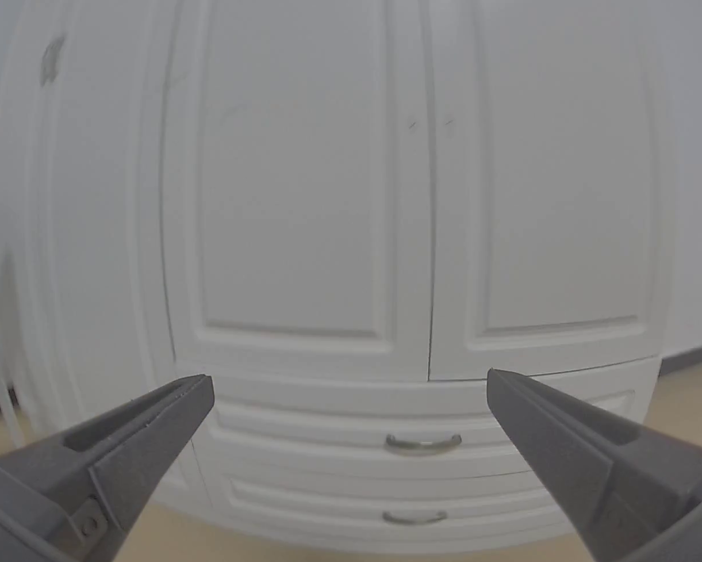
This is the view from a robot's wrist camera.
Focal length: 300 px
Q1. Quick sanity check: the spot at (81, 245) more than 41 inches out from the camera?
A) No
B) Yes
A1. A)

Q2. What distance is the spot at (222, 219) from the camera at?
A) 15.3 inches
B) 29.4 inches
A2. A)

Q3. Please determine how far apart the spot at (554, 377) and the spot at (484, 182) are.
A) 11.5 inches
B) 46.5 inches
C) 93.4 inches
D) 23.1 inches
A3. A)

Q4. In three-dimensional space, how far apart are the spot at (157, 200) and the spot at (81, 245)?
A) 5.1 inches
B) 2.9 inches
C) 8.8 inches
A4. C)

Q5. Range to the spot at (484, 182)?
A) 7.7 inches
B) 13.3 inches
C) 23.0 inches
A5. B)

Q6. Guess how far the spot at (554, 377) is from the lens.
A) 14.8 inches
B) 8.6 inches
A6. A)

